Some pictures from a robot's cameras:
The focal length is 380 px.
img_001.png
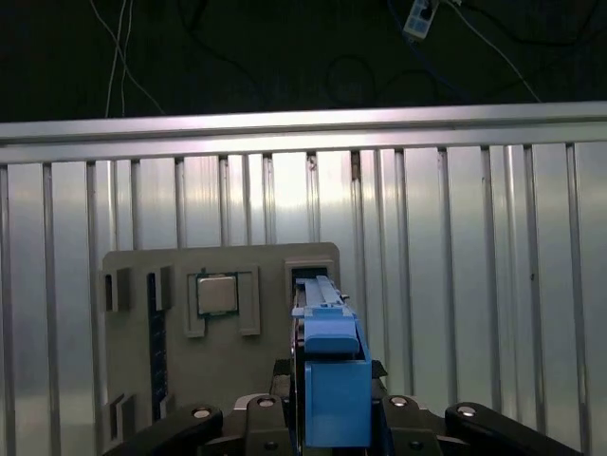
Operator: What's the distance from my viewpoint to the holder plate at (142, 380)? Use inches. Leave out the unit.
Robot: 12.8
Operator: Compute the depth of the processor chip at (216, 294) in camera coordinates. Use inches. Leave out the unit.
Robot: 12.6
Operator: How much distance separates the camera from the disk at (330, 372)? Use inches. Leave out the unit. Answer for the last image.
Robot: 4.7
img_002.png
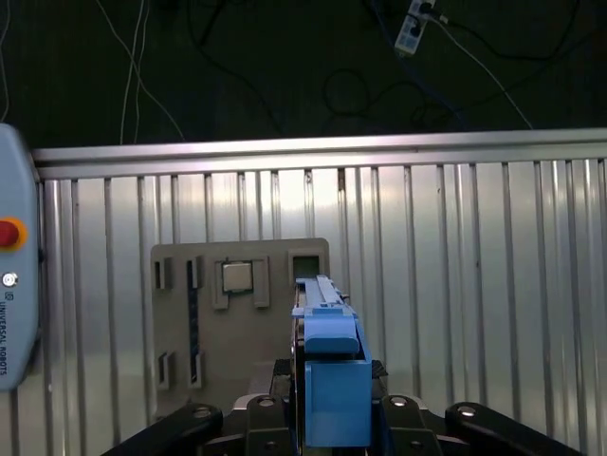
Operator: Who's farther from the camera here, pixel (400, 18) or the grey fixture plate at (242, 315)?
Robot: pixel (400, 18)
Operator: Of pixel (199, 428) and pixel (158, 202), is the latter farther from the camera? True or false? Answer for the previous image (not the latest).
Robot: true
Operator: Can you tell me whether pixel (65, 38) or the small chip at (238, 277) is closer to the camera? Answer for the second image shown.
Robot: small chip at (238, 277)
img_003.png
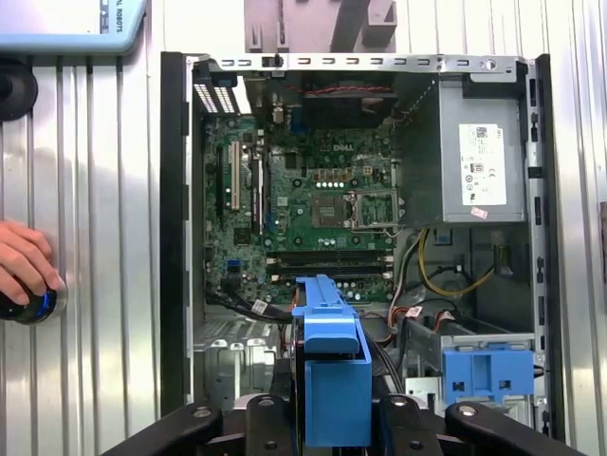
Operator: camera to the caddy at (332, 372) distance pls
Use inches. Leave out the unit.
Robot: 4.7
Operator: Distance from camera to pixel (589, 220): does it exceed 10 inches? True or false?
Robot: true
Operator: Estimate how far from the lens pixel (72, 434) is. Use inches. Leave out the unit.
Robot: 19.1
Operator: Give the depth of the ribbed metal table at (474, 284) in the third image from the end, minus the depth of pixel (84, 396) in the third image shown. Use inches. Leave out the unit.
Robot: -5.7
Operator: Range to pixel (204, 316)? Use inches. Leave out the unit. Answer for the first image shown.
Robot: 12.6
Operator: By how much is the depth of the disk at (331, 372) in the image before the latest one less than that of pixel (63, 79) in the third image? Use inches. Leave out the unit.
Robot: 15.2
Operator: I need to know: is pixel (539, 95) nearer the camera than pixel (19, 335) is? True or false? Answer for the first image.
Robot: false
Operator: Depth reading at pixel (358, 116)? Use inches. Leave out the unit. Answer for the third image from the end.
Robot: 13.5
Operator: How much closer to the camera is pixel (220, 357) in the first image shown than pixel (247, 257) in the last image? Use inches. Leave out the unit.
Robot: 6.1
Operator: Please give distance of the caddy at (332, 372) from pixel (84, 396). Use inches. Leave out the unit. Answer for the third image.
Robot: 19.7
